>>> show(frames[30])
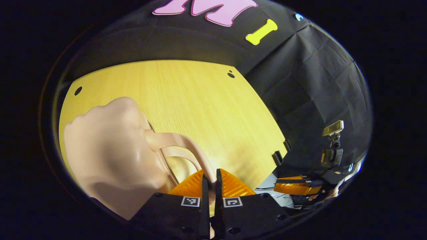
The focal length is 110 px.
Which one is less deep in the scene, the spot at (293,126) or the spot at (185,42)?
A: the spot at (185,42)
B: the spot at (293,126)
A
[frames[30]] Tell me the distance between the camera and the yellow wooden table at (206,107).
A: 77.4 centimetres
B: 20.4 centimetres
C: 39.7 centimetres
C
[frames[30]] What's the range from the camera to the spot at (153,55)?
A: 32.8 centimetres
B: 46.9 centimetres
A
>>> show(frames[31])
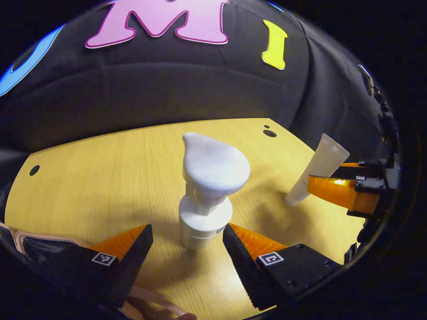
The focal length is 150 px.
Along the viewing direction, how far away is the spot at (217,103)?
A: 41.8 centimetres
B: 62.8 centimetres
A
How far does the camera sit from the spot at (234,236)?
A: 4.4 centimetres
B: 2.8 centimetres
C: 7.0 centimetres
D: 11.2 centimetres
D
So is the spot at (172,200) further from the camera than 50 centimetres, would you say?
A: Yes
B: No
B
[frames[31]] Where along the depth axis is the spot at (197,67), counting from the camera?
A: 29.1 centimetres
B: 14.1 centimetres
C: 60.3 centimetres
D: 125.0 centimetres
A
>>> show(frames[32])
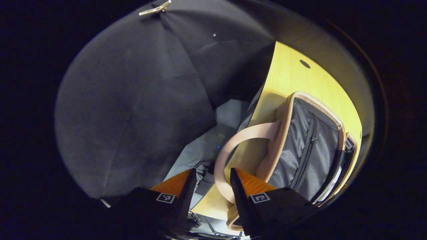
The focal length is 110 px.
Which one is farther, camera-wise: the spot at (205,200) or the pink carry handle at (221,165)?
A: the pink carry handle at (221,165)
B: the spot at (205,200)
B
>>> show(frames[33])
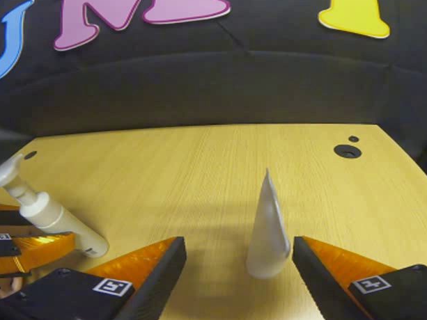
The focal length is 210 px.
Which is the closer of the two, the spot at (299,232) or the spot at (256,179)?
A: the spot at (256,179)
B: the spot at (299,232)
B
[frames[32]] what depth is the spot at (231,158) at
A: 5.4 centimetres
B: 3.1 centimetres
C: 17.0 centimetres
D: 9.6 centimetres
C
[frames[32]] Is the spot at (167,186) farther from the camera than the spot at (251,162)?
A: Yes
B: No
B
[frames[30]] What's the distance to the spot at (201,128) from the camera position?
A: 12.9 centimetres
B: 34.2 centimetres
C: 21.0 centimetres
B
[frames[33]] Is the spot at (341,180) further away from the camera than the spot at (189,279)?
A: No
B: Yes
B
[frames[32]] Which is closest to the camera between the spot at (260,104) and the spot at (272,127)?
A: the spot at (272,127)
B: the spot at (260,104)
A
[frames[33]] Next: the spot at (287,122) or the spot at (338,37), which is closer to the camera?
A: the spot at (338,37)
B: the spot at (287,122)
A
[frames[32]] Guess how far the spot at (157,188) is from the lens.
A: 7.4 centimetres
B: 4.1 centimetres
A
